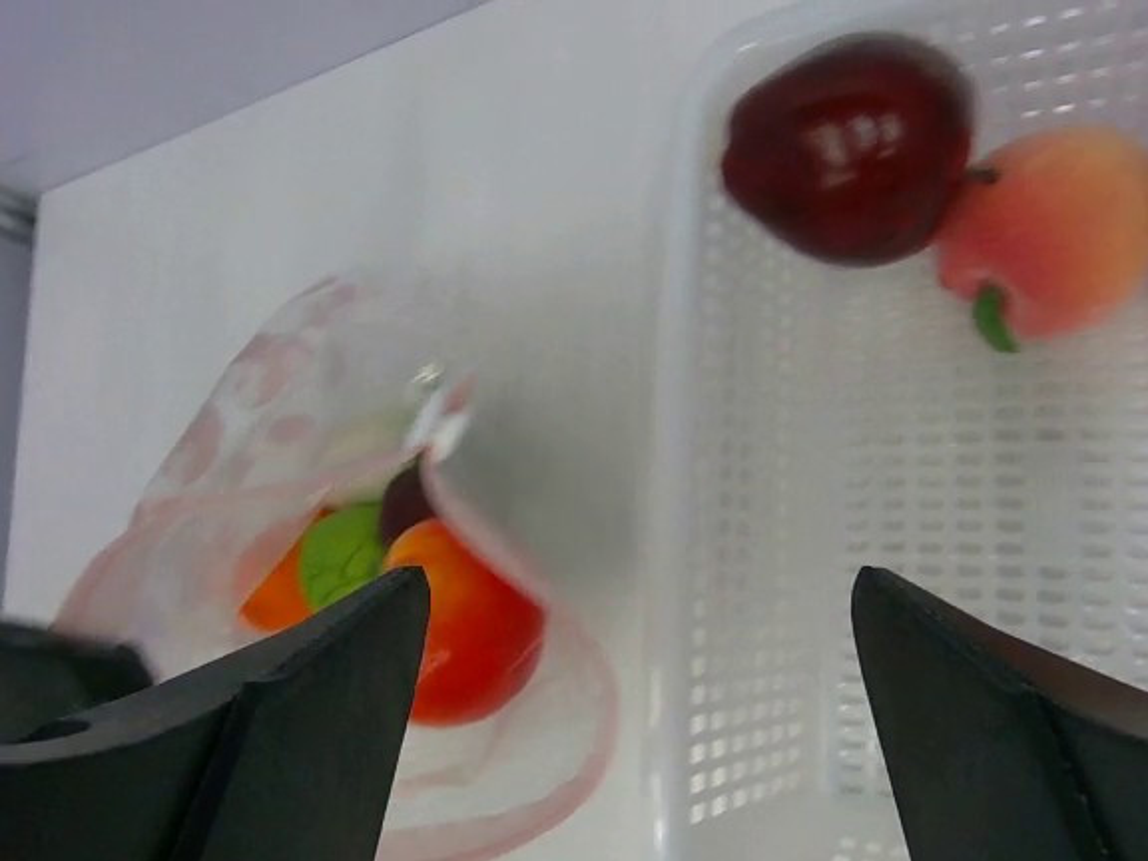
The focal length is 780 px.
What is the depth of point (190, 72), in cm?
54.8
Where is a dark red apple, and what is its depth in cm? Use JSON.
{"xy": [848, 148], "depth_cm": 25.1}
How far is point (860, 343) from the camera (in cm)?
35.7
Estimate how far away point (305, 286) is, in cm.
52.7
